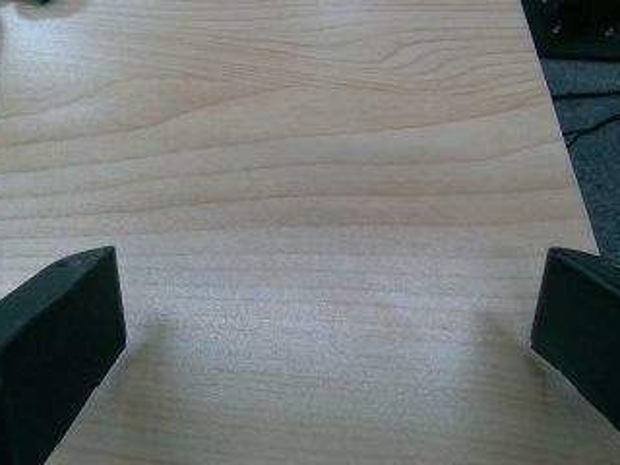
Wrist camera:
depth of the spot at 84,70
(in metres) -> 0.143 m
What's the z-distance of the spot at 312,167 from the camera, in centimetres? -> 12.6 cm
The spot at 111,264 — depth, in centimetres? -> 7.7 cm
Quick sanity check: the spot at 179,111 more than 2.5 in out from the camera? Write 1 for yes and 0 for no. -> 1
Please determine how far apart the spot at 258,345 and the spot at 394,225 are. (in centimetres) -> 4.9 cm
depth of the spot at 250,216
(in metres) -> 0.117 m
